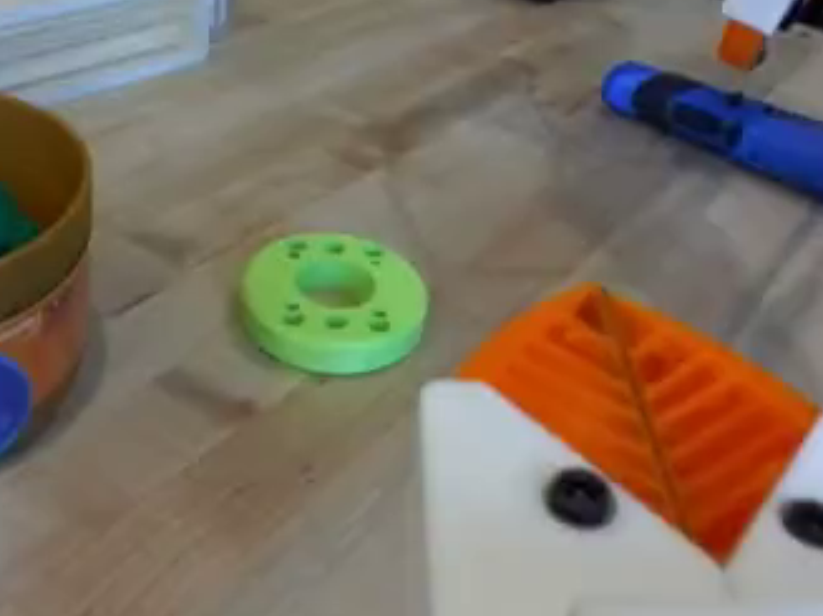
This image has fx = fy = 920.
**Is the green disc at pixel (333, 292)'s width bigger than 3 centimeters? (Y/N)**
Y.

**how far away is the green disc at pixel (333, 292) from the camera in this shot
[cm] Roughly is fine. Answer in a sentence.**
Relative to the camera, the green disc at pixel (333, 292) sits at a depth of 45 centimeters.

